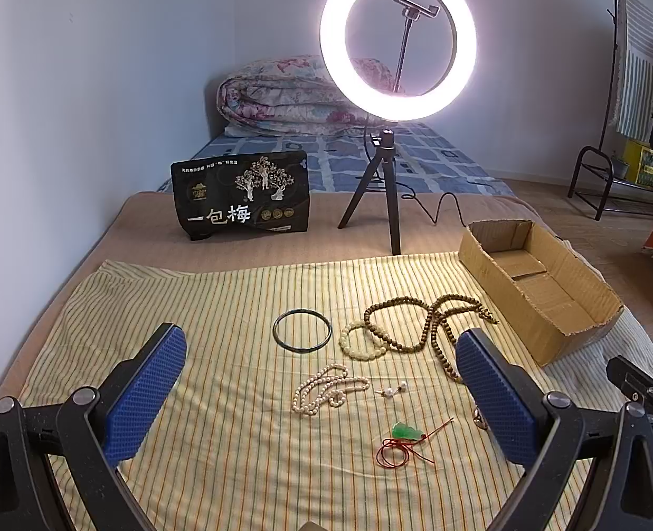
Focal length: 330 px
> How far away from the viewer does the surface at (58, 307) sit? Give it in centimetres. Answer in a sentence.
The camera is separated from the surface at (58, 307) by 36.6 cm.
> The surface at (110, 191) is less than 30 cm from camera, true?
no
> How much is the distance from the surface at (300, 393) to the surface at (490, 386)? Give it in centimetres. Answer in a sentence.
The direct distance between the surface at (300, 393) and the surface at (490, 386) works out to 26.6 cm.
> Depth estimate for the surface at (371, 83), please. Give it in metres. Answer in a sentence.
Relative to the camera, the surface at (371, 83) sits at a depth of 0.419 m.
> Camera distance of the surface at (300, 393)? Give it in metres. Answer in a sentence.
The surface at (300, 393) has a depth from the camera of 0.320 m.
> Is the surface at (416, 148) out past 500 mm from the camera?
yes
